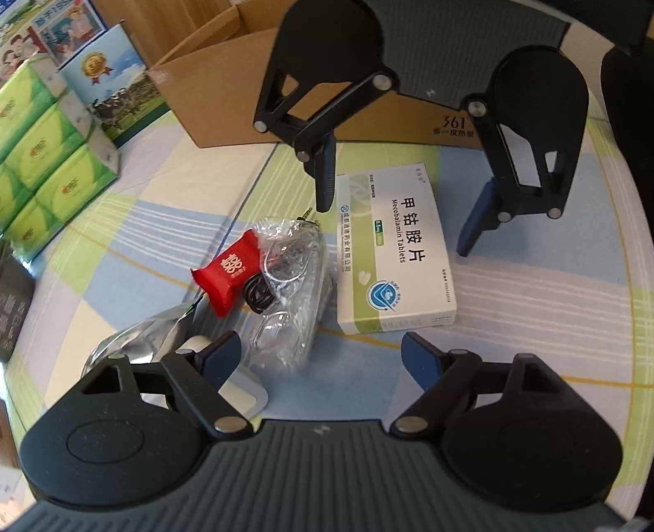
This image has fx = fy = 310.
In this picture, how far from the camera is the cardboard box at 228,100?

~26.9 cm

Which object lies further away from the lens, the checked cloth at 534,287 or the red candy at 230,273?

the red candy

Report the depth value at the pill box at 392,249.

~19.2 cm

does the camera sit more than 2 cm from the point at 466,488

yes

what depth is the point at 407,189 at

~21.2 cm

